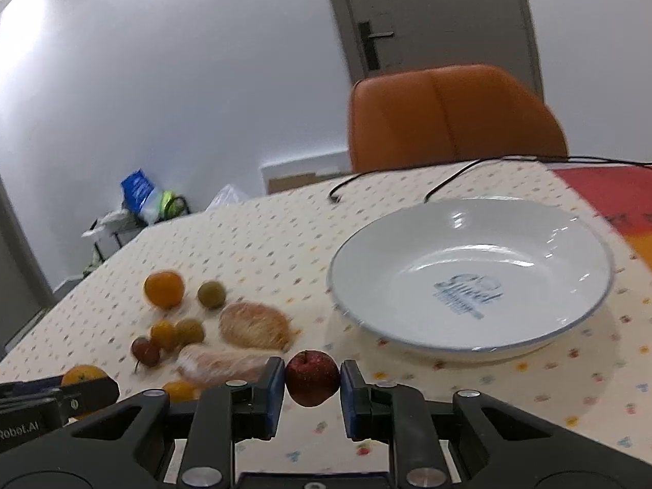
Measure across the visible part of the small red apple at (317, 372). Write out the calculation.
Real span ≈ 2.0 cm
Endpoints: (289, 394), (334, 360)
Span in the image = √((334 − 289)² + (394 − 360)²) = 56 px
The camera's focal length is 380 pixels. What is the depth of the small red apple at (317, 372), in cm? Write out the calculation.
Depth = focal length × real span ÷ span in the image = 380 × 2.0 ÷ 56 = 13.6 cm
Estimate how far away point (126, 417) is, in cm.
7.8
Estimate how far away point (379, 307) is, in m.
0.27
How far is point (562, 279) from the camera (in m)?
0.24
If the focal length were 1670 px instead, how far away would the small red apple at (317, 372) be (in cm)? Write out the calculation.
Depth = focal length × real span ÷ span in the image = 1670 × 2.0 ÷ 56 = 59.6 cm
